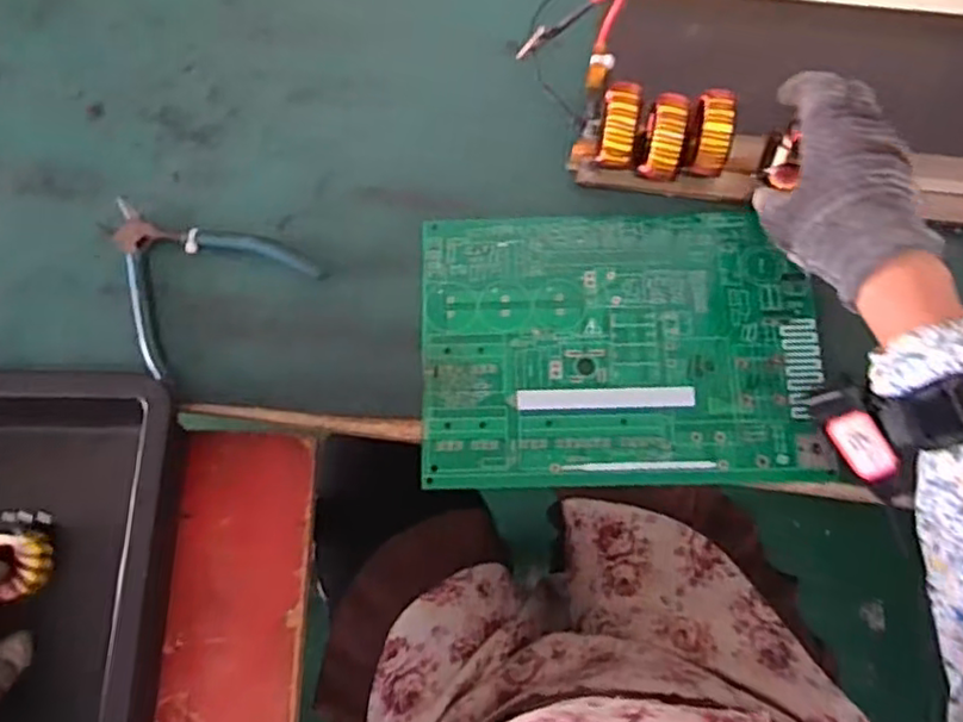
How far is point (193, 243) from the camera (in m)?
0.501
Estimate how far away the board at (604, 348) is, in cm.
48.8
